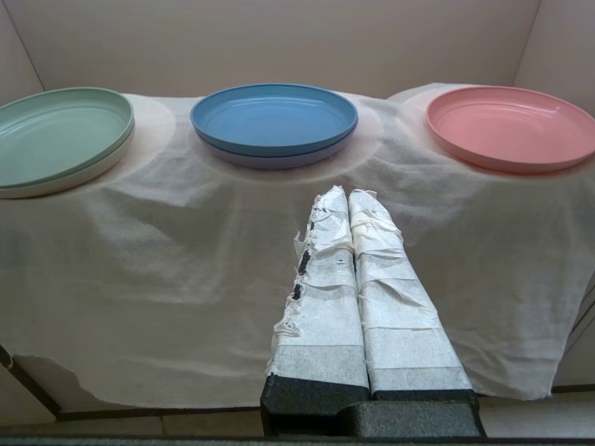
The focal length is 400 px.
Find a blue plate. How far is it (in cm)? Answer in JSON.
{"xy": [261, 119], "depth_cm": 49.4}
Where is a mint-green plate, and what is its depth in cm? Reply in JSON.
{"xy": [49, 134], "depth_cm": 46.8}
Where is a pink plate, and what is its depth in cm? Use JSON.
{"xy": [515, 131], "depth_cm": 49.8}
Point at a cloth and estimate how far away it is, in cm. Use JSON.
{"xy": [121, 276], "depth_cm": 40.8}
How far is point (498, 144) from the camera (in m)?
0.47
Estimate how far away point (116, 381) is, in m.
0.46
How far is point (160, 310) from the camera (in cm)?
41.8
